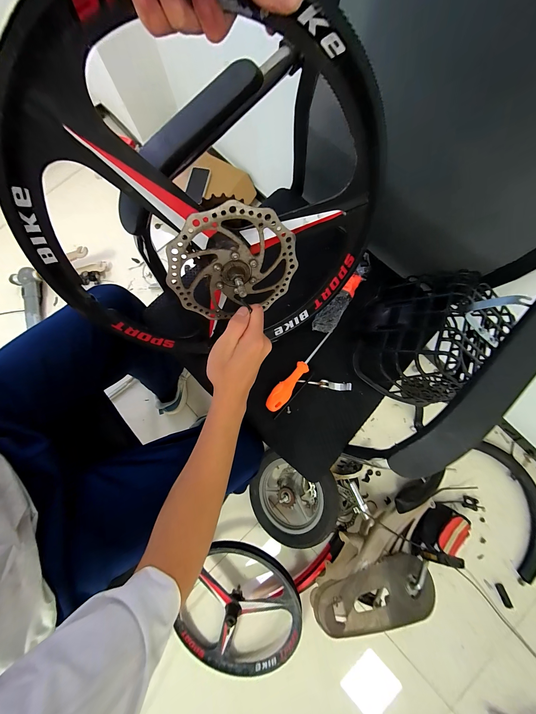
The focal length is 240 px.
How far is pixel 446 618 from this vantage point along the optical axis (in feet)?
2.615

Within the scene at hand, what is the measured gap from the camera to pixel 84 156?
208mm

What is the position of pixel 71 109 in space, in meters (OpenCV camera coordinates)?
(-0.152, -0.192, 0.185)

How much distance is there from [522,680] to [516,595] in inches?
9.19

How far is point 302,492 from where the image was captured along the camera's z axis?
0.801m

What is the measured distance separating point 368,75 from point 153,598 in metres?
0.516

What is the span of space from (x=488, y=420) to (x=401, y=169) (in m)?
0.407

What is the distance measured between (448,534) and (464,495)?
0.514 feet

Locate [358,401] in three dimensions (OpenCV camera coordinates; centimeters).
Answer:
(17.0, 8.4, 44.9)

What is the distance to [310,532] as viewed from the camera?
707 millimetres

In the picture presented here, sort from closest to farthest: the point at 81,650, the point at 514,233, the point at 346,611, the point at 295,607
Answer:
1. the point at 81,650
2. the point at 514,233
3. the point at 346,611
4. the point at 295,607

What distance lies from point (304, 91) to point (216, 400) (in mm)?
518

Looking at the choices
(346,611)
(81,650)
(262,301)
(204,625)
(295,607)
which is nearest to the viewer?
(81,650)

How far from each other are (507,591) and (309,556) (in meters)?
0.644

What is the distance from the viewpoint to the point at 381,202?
43.5cm

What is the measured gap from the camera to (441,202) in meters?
0.410

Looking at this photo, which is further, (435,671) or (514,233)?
(435,671)

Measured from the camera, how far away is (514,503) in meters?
0.827

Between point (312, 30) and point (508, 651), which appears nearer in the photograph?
point (312, 30)

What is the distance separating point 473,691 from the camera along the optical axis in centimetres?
74.3

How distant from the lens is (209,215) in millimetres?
227

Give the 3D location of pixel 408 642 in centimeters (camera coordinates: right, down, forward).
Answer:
(47.2, 96.1, 80.5)

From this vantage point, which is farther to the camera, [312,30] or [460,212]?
[460,212]
